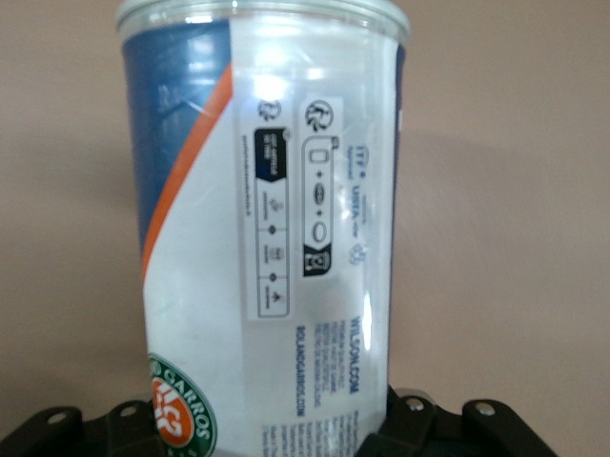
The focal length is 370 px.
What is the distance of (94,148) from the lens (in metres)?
0.20

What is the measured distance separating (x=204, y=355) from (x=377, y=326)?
4.6cm

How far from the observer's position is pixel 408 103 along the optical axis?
20.4cm

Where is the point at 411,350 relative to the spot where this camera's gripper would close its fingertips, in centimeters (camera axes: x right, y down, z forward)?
(7.3, 1.2, 5.5)

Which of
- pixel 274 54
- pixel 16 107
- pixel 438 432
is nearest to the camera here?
pixel 274 54

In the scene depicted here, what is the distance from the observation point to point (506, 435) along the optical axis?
9.4cm

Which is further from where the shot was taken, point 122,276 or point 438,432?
point 122,276

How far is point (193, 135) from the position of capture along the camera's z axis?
0.08m

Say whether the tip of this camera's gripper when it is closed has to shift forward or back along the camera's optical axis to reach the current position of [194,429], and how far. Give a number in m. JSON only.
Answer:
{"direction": "back", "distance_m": 0.074}

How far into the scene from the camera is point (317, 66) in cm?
8.1

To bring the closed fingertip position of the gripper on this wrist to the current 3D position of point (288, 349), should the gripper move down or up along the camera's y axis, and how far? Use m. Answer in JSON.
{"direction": "up", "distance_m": 0.031}

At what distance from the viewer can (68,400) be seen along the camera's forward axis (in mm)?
218

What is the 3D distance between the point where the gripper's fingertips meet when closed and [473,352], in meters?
0.12

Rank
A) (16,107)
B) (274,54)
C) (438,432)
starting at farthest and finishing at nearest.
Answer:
(16,107), (438,432), (274,54)

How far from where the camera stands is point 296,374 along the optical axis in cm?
9.0

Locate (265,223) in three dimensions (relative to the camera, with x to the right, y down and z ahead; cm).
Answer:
(-1.0, -0.2, 8.5)

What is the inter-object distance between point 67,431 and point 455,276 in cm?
19.3

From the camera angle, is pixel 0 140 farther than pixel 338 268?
Yes

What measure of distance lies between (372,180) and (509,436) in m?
0.07

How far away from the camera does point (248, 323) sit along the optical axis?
88mm

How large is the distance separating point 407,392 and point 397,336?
0.334 feet

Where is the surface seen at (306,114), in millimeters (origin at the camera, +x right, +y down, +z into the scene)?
(0, -26, 82)

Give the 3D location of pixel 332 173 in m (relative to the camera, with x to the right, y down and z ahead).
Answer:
(0.006, -0.013, 0.086)

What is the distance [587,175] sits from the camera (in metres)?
0.21

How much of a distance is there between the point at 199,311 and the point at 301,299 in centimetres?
2.5

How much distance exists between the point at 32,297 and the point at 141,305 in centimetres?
6.2

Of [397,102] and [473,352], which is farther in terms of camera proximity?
[473,352]
